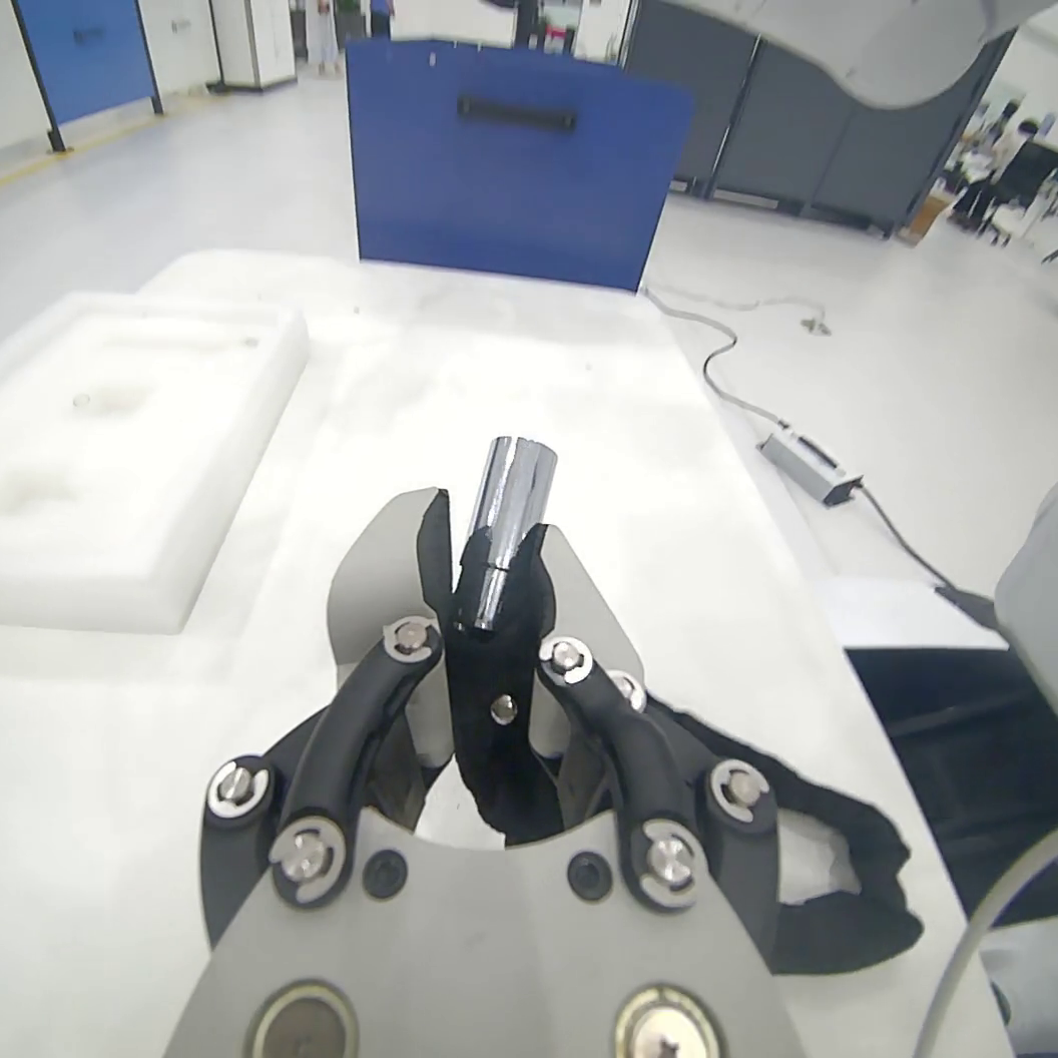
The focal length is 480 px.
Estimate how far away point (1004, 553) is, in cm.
131.5
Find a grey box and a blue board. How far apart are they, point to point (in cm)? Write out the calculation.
Grey box: pixel (799, 463), depth ≈ 138.6 cm
Blue board: pixel (523, 182), depth ≈ 58.9 cm
Offset across the image ≈ 89.3 cm
Depth offset = 138.6 − 58.9 = 79.7 cm
Distance = √(offset across the image² + depth offset²) = √(89.3² + 79.7²) = 119.7 cm
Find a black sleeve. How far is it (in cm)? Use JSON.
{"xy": [842, 870], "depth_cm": 20.3}
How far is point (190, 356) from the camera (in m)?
0.367
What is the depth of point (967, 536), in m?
1.344
